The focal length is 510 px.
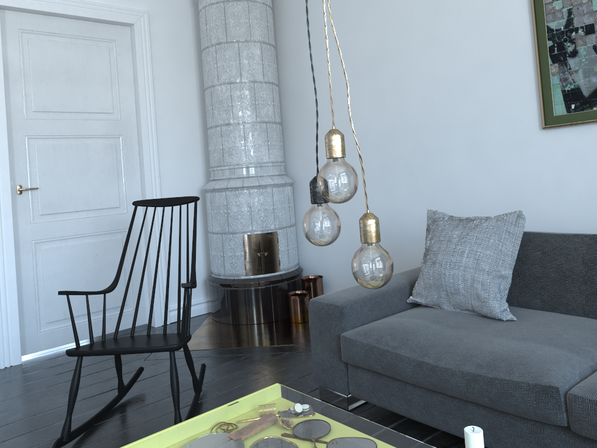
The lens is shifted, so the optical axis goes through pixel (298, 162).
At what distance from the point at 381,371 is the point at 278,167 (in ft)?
7.17

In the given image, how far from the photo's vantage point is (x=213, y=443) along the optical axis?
9460 millimetres

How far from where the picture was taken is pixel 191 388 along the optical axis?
2697 mm

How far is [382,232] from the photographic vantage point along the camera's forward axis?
3584 mm

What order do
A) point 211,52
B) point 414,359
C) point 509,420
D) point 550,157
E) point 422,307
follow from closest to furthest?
point 509,420, point 414,359, point 422,307, point 550,157, point 211,52

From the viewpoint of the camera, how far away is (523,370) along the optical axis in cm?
170

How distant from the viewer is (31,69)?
3.56 metres

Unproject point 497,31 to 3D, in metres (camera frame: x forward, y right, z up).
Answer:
(2.89, 1.12, 0.74)

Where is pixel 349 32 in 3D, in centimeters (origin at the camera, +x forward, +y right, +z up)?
(374, 37, 95)

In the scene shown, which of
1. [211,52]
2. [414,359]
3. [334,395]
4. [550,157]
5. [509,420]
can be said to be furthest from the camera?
[211,52]

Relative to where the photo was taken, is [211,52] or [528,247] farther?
[211,52]

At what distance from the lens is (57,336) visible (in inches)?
140

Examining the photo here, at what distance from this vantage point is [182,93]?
4.26 m

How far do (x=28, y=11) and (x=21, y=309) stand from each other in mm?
2027

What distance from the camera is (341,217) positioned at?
3880mm

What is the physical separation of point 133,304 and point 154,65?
6.15 feet

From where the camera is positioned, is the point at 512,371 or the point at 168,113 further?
the point at 168,113

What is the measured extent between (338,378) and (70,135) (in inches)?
101

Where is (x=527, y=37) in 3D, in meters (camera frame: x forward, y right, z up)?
(2.76, 1.23, 0.67)

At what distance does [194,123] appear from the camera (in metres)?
4.31

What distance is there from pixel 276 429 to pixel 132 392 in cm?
833

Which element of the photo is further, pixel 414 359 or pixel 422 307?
pixel 422 307

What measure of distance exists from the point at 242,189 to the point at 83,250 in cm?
122
